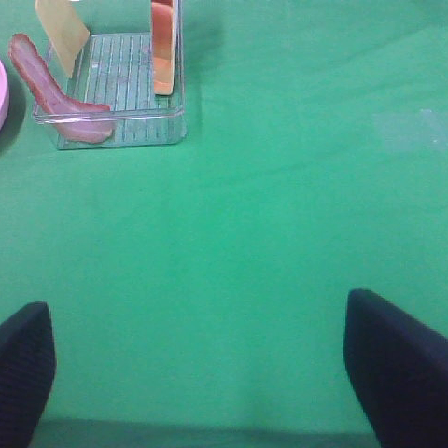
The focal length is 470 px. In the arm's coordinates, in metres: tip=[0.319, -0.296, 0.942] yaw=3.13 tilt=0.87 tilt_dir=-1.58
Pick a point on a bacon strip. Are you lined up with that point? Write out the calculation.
Bacon strip: at (26, 60)
Spot straight below the gripper: (182, 411)
Error right in the picture ≈ -0.129 m
Error up in the picture ≈ 0.262 m
Picture right, in the arm's axes = (cos(yaw), sin(yaw)) = (cos(3.13), sin(3.13)) = (-1.000, 0.012)
Picture up, in the arm's axes = (-sin(yaw), cos(yaw)) = (-0.012, -1.000)
Move = error right × picture right + error up × picture up = -0.129 × (-1.000, 0.012) + 0.262 × (-0.012, -1.000) = (0.126, -0.264) m
New position = tip + move = (0.319, -0.296) + (0.126, -0.264) = (0.445, -0.560) m
Length of the move = √(0.126² + (-0.264)²) = 0.293 m
Lined up (within 0.02 m)? 0.293 ≥ 0.02, so no
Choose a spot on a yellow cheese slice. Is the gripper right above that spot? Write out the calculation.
Yellow cheese slice: at (67, 33)
Spot straight below the gripper: (182, 411)
Error right in the picture ≈ -0.118 m
Error up in the picture ≈ 0.357 m
Picture right, in the arm's axes = (cos(yaw), sin(yaw)) = (cos(3.13), sin(3.13)) = (-1.000, 0.012)
Picture up, in the arm's axes = (-sin(yaw), cos(yaw)) = (-0.012, -1.000)
Move = error right × picture right + error up × picture up = -0.118 × (-1.000, 0.012) + 0.357 × (-0.012, -1.000) = (0.114, -0.358) m
New position = tip + move = (0.319, -0.296) + (0.114, -0.358) = (0.433, -0.654) m
Length of the move = √(0.114² + (-0.358)²) = 0.376 m
Lined up (within 0.02 m)? 0.376 ≥ 0.02, so no
